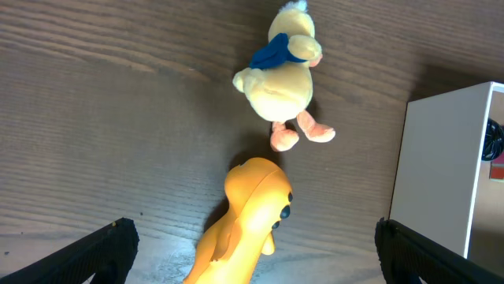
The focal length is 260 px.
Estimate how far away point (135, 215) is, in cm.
27.6
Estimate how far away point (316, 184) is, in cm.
30.1
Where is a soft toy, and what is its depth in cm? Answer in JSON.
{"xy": [273, 82], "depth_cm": 23.5}
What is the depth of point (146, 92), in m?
0.281
